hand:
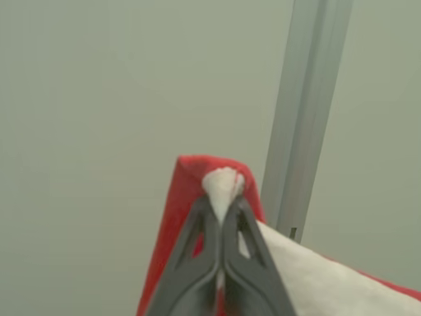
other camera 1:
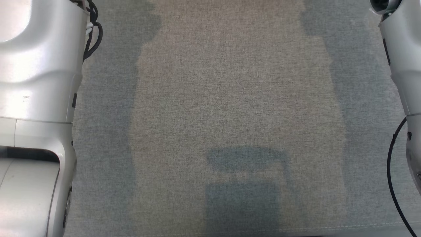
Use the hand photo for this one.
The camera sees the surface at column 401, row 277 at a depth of 562 mm.
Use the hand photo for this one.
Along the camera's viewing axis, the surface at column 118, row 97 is 406 mm out.
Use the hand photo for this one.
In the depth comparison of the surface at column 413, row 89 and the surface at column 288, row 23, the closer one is the surface at column 288, row 23.
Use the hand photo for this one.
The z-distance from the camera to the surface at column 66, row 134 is 401 mm.
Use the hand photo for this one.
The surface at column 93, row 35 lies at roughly 387 mm from the camera.
